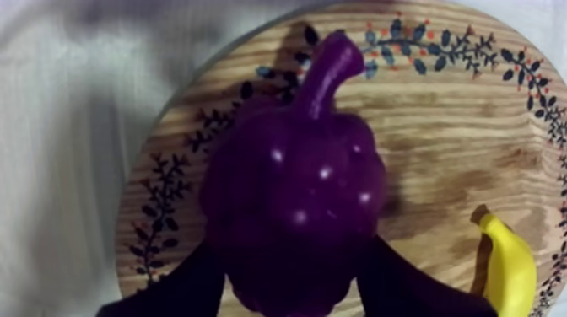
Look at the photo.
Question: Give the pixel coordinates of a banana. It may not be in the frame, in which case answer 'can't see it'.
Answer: (x=506, y=271)

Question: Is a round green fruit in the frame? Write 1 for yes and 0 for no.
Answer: 0

